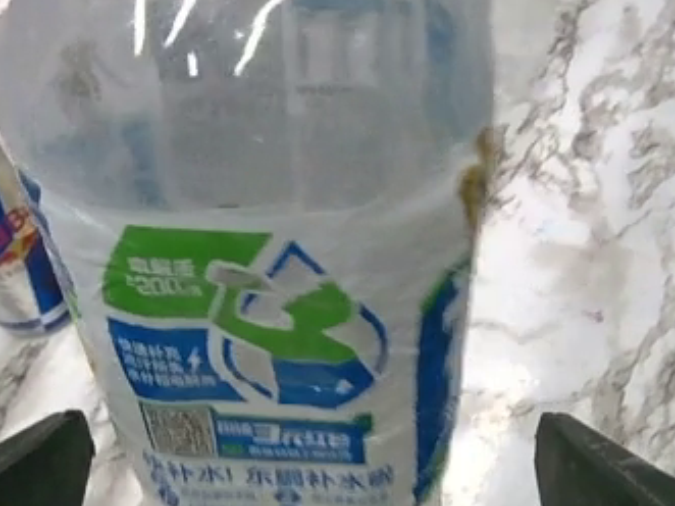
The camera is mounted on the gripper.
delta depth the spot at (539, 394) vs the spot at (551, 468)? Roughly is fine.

25 cm

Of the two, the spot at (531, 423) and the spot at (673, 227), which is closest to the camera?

the spot at (531, 423)

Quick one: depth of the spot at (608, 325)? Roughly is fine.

41 cm

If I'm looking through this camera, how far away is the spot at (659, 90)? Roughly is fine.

52 cm

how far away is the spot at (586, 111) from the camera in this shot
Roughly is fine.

51 cm

